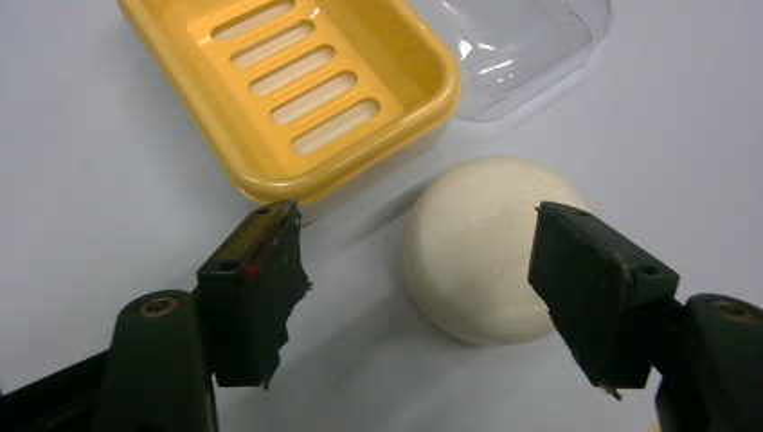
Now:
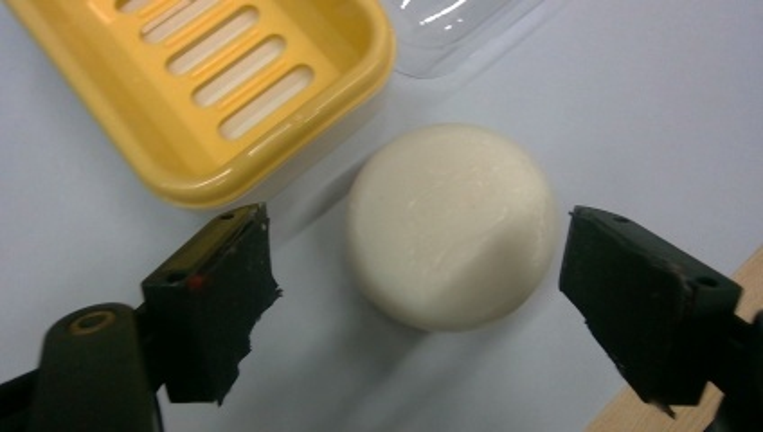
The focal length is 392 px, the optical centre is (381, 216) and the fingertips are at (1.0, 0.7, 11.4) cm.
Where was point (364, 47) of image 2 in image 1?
[432, 88]
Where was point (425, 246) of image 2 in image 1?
[484, 259]
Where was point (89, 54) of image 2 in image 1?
[189, 68]
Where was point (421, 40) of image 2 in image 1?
[476, 88]
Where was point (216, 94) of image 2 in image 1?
[291, 115]
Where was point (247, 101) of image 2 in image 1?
[317, 124]
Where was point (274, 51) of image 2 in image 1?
[344, 84]
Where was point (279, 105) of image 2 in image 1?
[345, 131]
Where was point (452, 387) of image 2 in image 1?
[483, 396]
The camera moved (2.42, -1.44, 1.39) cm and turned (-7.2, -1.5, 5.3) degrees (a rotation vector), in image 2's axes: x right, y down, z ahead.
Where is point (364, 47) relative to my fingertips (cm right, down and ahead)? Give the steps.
Match in image 1: (432, 88)
Lens distortion: small
Without the rotation = (432, 88) rotated by (7.2, 1.5, -5.3) degrees = (430, 25)
Parallax in x = 430 - 364 = 66 px
Pixels from centre = 430 - 381 = 49 px
Depth = (focal length * move right - pixels from centre * move ahead) / parallax = (392 * 2.42 - 49 * 1.39) / 66 = (948.64 - 68.11) / 66 = 880.53 / 66 = 13.3 cm
Right of the camera = (x - centre x) * depth / focal length = (364 - 381) * 13.3 / 392 = -0.6 cm
Down from the camera = (y - centre y) * depth / focal length = (47 - 216) * 13.3 / 392 = -5.7 cm
Offset = (right, down, depth) - fingertips = (-0.6, -5.7, 13.3) - (1.0, 0.7, 11.4) = (-1.6, -6.4, 1.9) cm
Is that point where the fingertips would close? no
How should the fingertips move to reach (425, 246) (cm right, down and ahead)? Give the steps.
Match in image 1: (484, 259)
Lens distortion: small
Without the rotation = (484, 259) rotated by (7.2, 1.5, -5.3) degrees = (496, 200)
Parallax in x = 496 - 425 = 71 px
Pixels from centre = 496 - 381 = 115 px
Depth = (focal length * move right - pixels from centre * move ahead) / parallax = (392 * 2.42 - 115 * 1.39) / 71 = (948.64 - 159.85) / 71 = 788.79 / 71 = 11.1 cm
Right of the camera = (x - centre x) * depth / focal length = (425 - 381) * 11.1 / 392 = 1.2 cm
Down from the camera = (y - centre y) * depth / focal length = (246 - 216) * 11.1 / 392 = 0.8 cm
Offset = (right, down, depth) - fingertips = (1.2, 0.8, 11.1) - (1.0, 0.7, 11.4) = (0.2, 0.1, -0.3) cm
Is that point where the fingertips would close? yes
